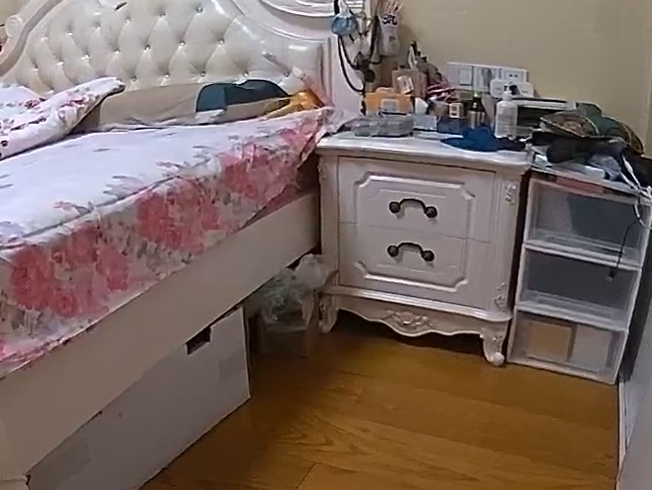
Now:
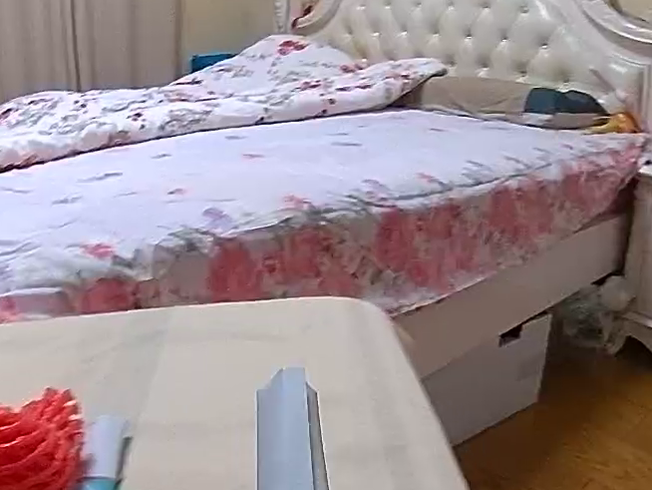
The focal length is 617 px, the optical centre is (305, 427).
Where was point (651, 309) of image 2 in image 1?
[356, 278]
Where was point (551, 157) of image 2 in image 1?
[211, 152]
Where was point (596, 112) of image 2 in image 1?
[275, 96]
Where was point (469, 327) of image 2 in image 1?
[143, 345]
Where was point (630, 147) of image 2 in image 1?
[306, 123]
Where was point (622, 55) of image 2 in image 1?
[300, 34]
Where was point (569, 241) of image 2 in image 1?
[245, 231]
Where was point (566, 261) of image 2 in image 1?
[249, 252]
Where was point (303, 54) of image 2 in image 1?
out of view
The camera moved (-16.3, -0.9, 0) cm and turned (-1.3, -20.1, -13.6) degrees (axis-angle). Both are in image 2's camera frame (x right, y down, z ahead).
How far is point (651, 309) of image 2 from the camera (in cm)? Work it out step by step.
Same point in image 1: (356, 278)
Lens distortion: too large to triangulate
Depth by eye ≈ 145.6 cm
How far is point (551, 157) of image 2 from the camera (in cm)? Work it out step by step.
Same point in image 1: (211, 152)
Lens distortion: too large to triangulate
Depth by eye ≈ 112.9 cm
